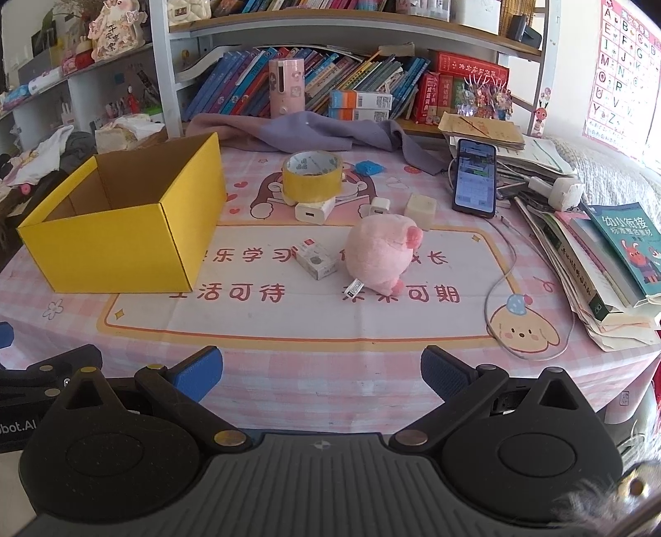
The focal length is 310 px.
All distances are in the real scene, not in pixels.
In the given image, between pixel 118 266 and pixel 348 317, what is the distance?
261 mm

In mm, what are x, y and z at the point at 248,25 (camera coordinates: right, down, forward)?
(-183, -635, 575)

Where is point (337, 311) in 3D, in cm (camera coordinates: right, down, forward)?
(1.7, 3.7, 31.3)

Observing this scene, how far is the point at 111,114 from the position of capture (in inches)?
29.25

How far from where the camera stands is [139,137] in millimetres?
505

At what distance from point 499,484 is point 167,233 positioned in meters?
0.302

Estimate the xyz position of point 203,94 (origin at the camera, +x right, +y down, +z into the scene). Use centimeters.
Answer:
(-31.4, -48.5, 68.1)

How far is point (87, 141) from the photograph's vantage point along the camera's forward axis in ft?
2.080

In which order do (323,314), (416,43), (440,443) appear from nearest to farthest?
(440,443), (323,314), (416,43)

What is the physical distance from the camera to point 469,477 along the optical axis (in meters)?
0.042

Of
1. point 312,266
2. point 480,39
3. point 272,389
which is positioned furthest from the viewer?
point 480,39

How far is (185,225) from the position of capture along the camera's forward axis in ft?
1.012

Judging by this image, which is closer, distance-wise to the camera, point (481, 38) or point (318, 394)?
point (318, 394)

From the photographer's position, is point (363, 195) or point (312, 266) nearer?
point (312, 266)

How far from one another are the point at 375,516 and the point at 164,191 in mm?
524

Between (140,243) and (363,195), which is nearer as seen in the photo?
(140,243)

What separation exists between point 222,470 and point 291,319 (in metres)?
0.261

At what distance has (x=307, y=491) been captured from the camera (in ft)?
0.139

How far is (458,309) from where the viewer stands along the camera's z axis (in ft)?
1.031

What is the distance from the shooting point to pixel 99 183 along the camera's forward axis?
0.415m

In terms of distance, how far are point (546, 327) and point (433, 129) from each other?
0.588 m

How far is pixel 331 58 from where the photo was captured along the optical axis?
61.2cm

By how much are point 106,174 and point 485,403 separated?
576 mm
